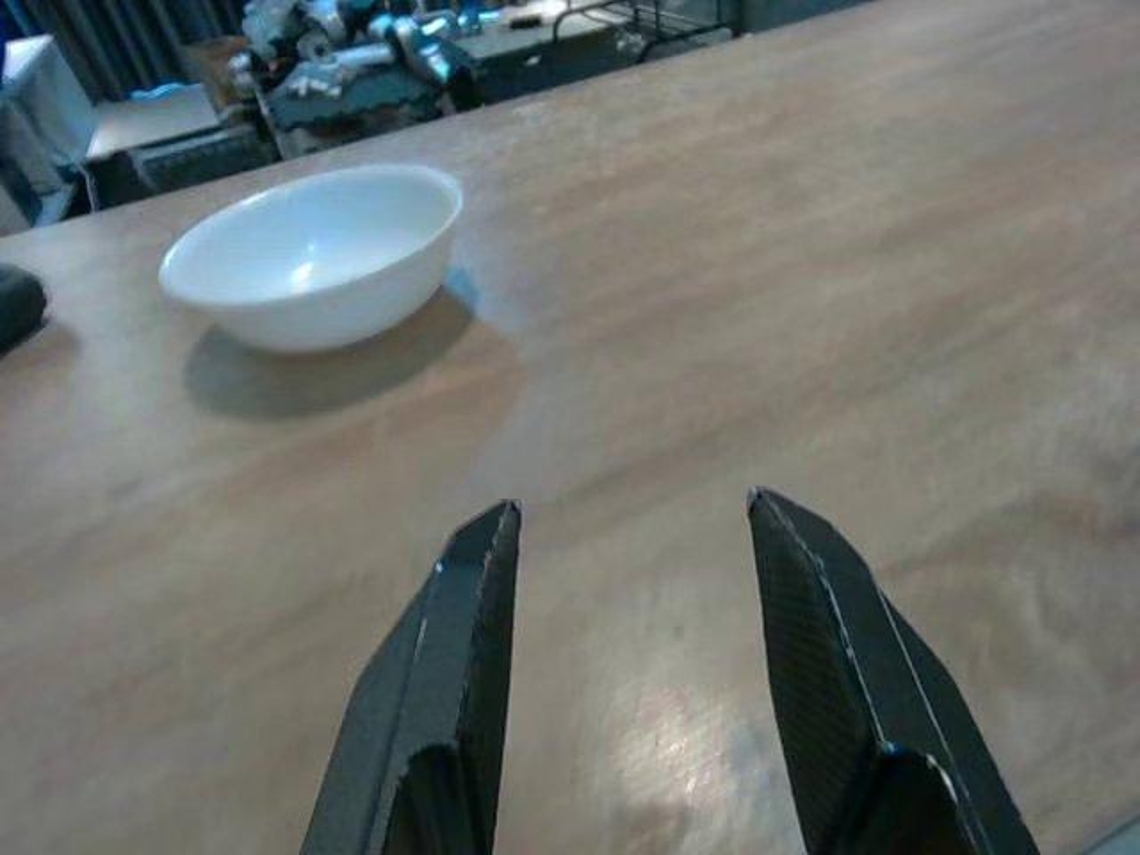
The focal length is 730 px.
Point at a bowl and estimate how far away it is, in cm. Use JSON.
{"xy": [316, 252], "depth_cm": 42.1}
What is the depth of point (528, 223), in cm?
44.8
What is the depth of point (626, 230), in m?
0.420
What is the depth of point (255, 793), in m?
0.193
